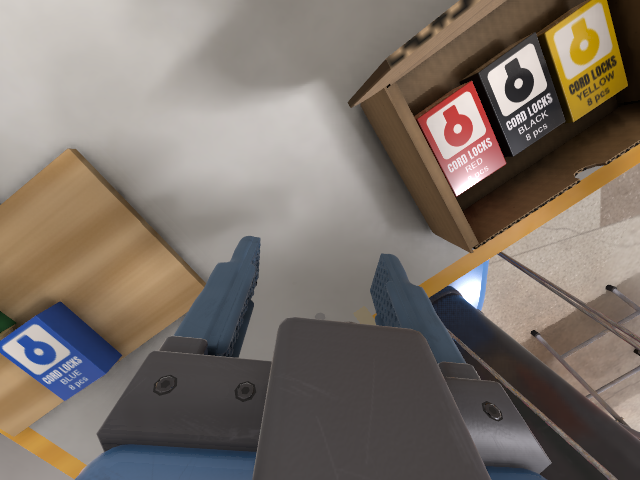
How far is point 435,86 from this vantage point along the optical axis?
9.24 inches

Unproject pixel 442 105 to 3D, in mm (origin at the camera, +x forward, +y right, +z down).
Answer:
(215, 100, -109)

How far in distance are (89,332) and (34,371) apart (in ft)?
0.163

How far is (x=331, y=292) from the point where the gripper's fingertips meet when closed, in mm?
135

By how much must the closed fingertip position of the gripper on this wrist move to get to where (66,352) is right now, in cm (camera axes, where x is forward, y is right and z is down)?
(8.2, -22.8, 8.7)

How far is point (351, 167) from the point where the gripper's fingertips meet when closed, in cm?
12.9

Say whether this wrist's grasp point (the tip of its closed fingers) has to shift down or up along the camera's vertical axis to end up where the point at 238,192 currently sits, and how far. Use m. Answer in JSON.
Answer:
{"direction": "up", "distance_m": 0.059}

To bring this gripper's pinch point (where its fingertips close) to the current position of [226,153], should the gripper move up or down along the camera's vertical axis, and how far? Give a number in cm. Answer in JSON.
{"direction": "up", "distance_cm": 9.2}

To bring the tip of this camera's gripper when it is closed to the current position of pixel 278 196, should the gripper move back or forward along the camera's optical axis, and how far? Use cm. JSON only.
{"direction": "forward", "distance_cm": 9.4}

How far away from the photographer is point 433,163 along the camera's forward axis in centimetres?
19.1

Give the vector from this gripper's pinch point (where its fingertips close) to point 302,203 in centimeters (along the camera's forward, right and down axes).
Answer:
(9.8, -1.6, -5.0)

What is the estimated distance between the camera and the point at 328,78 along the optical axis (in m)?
0.228

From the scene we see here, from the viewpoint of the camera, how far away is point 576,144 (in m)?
0.246

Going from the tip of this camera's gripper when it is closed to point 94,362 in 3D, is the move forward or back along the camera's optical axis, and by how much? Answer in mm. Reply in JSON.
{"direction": "forward", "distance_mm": 89}

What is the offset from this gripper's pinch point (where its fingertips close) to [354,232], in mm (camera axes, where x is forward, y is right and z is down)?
(111, 36, -23)

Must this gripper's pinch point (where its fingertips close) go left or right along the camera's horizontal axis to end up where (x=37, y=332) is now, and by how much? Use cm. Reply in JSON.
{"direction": "left", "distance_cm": 24.6}

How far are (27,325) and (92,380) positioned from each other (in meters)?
0.073

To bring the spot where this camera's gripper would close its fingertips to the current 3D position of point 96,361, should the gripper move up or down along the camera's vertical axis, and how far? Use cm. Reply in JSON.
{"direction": "down", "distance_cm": 9.9}

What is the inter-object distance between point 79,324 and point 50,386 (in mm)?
60

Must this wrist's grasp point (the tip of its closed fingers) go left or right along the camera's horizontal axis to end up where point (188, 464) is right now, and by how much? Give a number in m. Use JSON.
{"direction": "left", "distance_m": 0.023}
